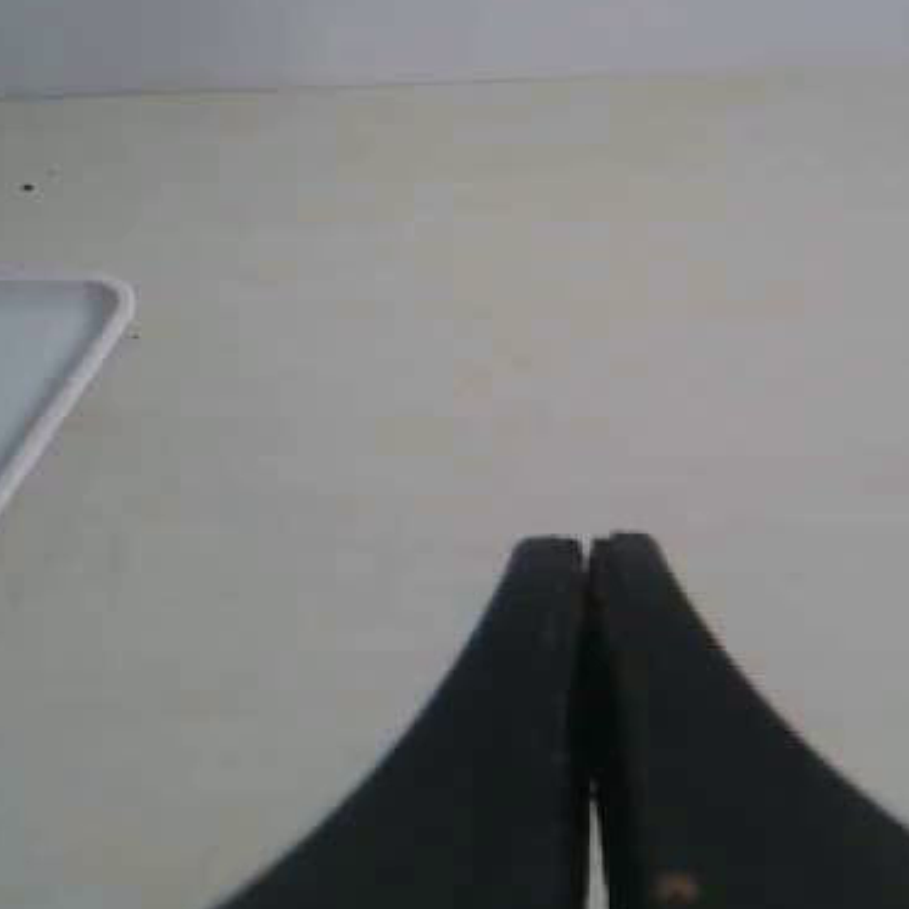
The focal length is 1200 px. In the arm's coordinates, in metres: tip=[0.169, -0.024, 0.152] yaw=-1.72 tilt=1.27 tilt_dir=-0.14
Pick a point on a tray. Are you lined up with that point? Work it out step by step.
Tray: at (23, 415)
Where the gripper would land, going straight down: below the image
Gap right in the image ≈ -0.202 m
Gap up in the image ≈ 0.250 m
Image right, in the arm's axes = (cos(yaw), sin(yaw)) = (cos(-1.72), sin(-1.72)) = (-0.149, -0.989)
Image up, in the arm's axes = (-sin(yaw), cos(yaw)) = (0.989, -0.149)
Move = gap right × image right + gap up × image up = -0.202 × (-0.149, -0.989) + 0.250 × (0.989, -0.149) = (0.277, 0.163) m
Target = tip + move = (0.169, -0.024) + (0.277, 0.163) = (0.446, 0.139) m
Length of the move = √(0.277² + 0.163²) = 0.321 m
Lined up (within 0.02 m)? 0.321 ≥ 0.02, so no
